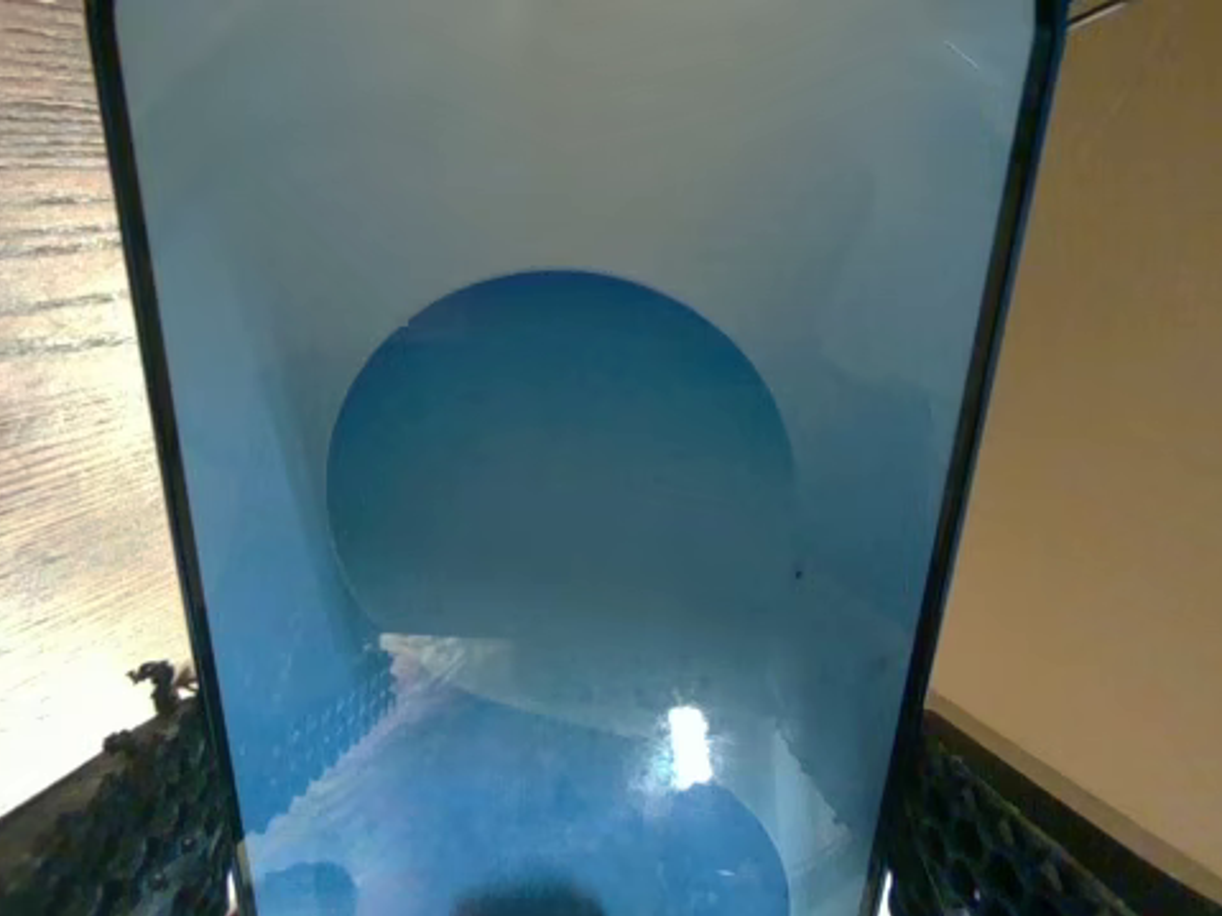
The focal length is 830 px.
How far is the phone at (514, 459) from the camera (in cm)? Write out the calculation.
Physical span ≈ 7.8 cm
Opposite edges: (161, 459), (970, 459)
Apparent span = 970 - 161 = 809 px
Depth = focal length * physical span / apparent span = 830 * 7.8 / 809 = 8.0 cm
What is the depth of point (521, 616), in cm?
8.6
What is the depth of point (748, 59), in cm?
6.9
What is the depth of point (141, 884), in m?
0.078
